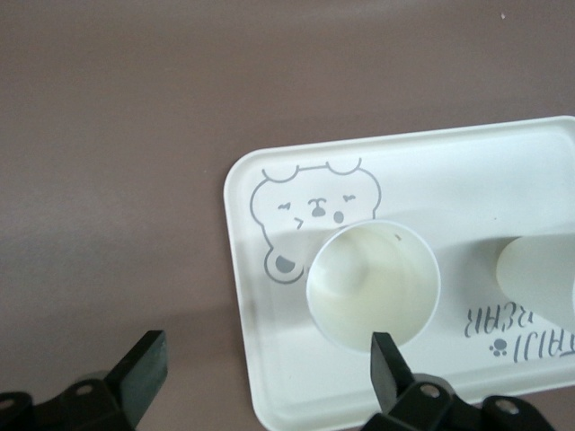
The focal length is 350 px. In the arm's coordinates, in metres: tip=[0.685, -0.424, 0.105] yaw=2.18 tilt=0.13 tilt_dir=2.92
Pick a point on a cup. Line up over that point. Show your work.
Cup: pixel (374, 282)
Where the gripper would land: (263, 300)
Gap right in the picture ≈ 0.088 m
Gap up in the picture ≈ 0.011 m
Picture right, in the arm's axes = (cos(yaw), sin(yaw)) = (cos(2.18), sin(2.18)) = (-0.572, 0.820)
Picture up, in the arm's axes = (-sin(yaw), cos(yaw)) = (-0.820, -0.572)
Move = gap right × picture right + gap up × picture up = 0.088 × (-0.572, 0.820) + 0.011 × (-0.820, -0.572) = (-0.059, 0.066) m
New position = tip + move = (0.685, -0.424) + (-0.059, 0.066) = (0.626, -0.358) m
Length of the move = √((-0.059)² + 0.066²) = 0.089 m
Lined up before the move (within 0.02 m)? 0.089 ≥ 0.02, so no
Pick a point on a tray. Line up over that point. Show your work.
Tray: pixel (476, 188)
Where the gripper would land: (263, 300)
Gap right in the picture ≈ 0.176 m
Gap up in the picture ≈ 0.086 m
Picture right, in the arm's axes = (cos(yaw), sin(yaw)) = (cos(2.18), sin(2.18)) = (-0.572, 0.820)
Picture up, in the arm's axes = (-sin(yaw), cos(yaw)) = (-0.820, -0.572)
Move = gap right × picture right + gap up × picture up = 0.176 × (-0.572, 0.820) + 0.086 × (-0.820, -0.572) = (-0.171, 0.095) m
New position = tip + move = (0.685, -0.424) + (-0.171, 0.095) = (0.514, -0.329) m
Length of the move = √((-0.171)² + 0.095²) = 0.196 m
Lined up before the move (within 0.02 m)? 0.196 ≥ 0.02, so no
